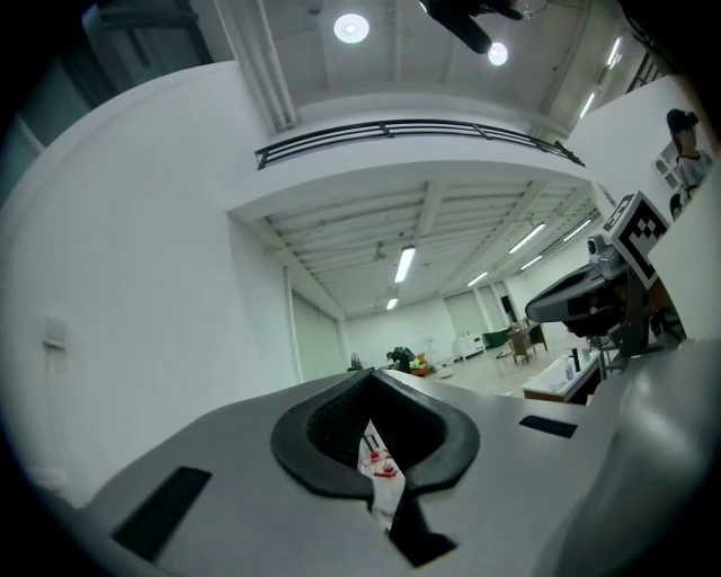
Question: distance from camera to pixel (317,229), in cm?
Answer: 207.8

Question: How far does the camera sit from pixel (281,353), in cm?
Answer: 160.1

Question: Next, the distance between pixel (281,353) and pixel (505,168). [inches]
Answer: 124.2

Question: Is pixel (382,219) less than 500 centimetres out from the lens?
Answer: yes

